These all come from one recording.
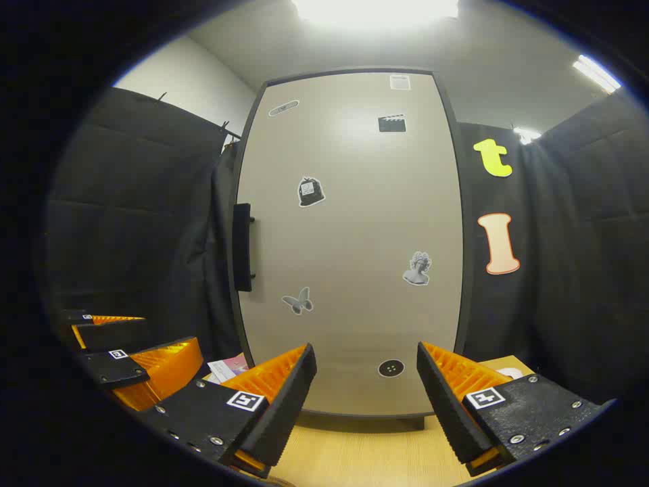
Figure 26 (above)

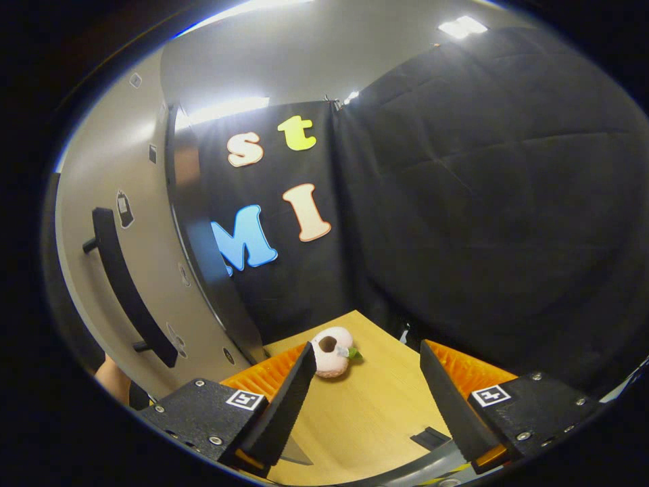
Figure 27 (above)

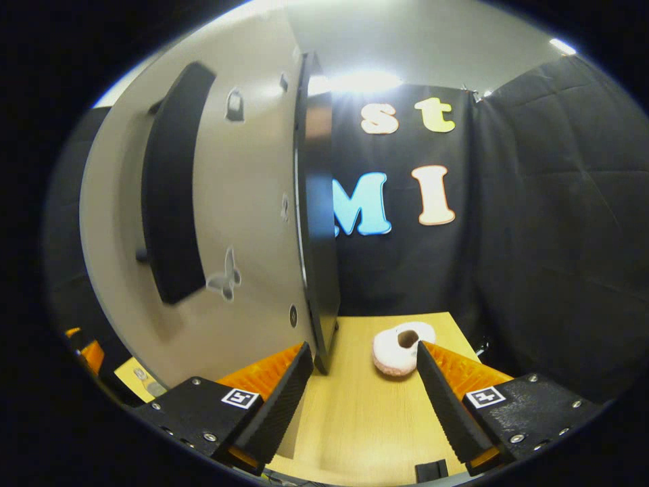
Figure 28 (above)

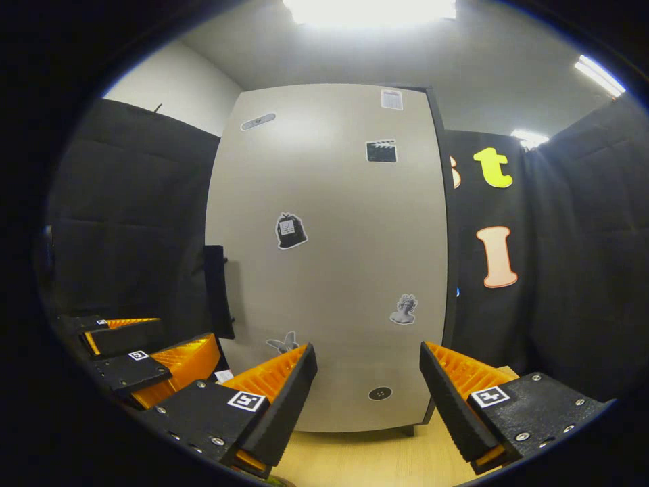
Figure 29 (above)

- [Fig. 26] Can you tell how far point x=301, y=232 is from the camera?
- about 31.9 centimetres
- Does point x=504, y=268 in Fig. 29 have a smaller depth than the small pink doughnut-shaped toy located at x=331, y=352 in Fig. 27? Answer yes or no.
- no
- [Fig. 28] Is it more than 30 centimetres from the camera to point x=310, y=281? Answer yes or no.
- yes
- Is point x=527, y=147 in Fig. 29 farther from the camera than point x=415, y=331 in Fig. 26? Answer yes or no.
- yes
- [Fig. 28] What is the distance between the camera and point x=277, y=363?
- about 11.1 centimetres
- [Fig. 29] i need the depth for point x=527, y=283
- about 57.6 centimetres
